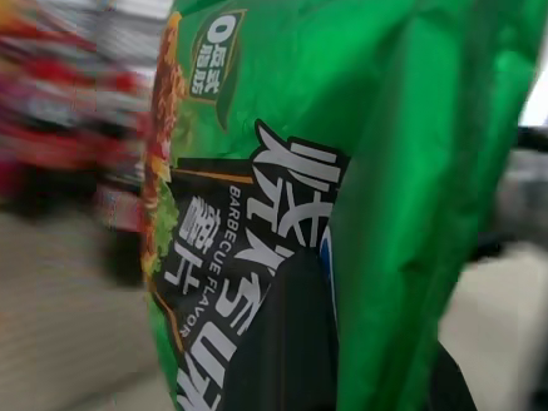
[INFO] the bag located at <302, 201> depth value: 9.6cm
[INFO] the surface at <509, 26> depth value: 6.1cm
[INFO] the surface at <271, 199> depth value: 10.5cm
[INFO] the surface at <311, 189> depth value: 9.4cm
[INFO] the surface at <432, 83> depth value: 6.0cm
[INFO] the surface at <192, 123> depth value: 13.9cm
